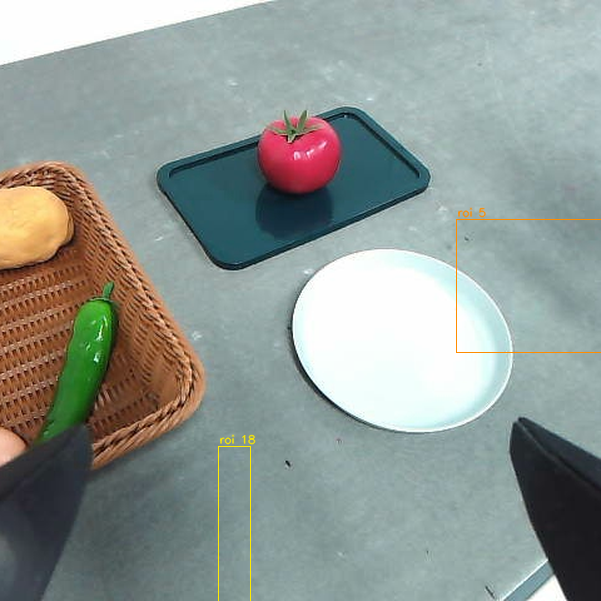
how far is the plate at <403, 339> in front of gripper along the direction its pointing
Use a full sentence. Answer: The forward offset of the plate at <403, 339> from the gripper's fingertips along the approach axis is 0.346 m.
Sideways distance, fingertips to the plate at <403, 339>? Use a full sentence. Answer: The lateral move that lines the hand up with the plate at <403, 339> is 0.086 m right.
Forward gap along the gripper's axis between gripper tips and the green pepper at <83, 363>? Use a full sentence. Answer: The approach-axis offset between the TCP and the green pepper at <83, 363> is 0.270 m.
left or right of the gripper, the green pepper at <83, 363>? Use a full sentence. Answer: The green pepper at <83, 363> is positioned to the gripper's left.
